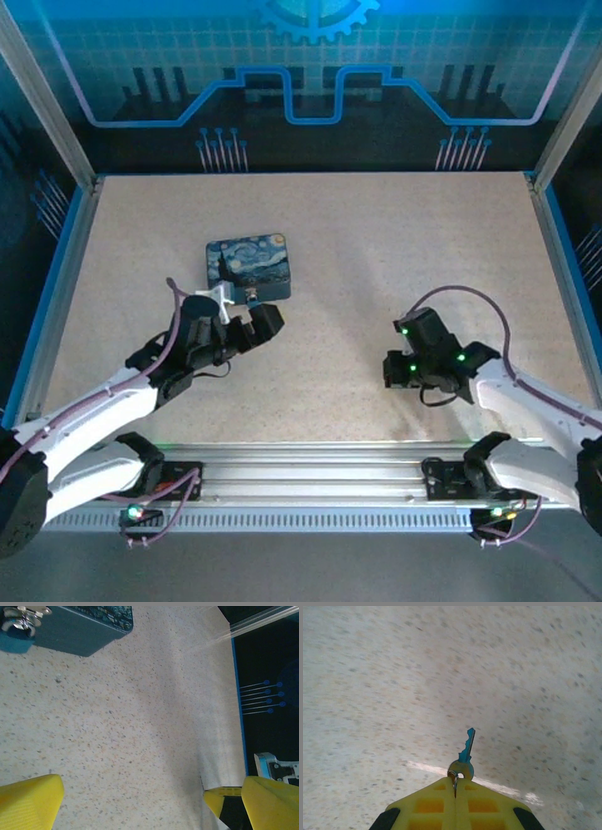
Determine if the blue starry-night tin at pixel (89,631) is positioned left of the end effector.
=> Yes
does the padlock at pixel (18,621) fall within 3 inches of gripper tips
=> No
How far is it, along the gripper's heading, from the fingertips to the blue starry-night tin at pixel (89,631)? Tell me briefly.
=> Looks like 4.4 inches.
Is the blue starry-night tin at pixel (89,631) higher or lower than the gripper's aim point in the wrist camera, and by what distance? Tell me briefly.
=> A correction of 2.7 inches up.
